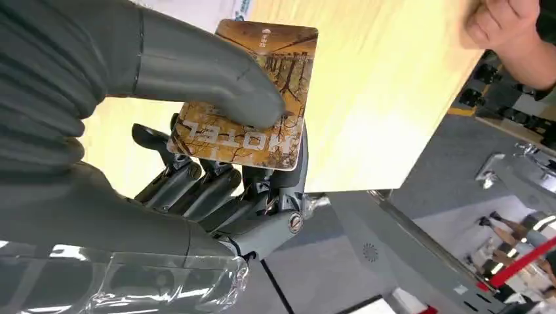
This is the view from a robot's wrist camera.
**Question:** Nearer to camera: the spot at x=164, y=115, or the spot at x=516, y=49?
**Answer:** the spot at x=164, y=115

**Question:** How far away from the viewer does the spot at x=126, y=129 sit?
**Answer:** 275 mm

**Question:** Judge whether the spot at x=145, y=176 lies more than 100 mm away from the camera. (yes/no)
**Answer:** yes

**Question:** Give me the depth of the spot at x=153, y=163.
**Answer:** 308 mm

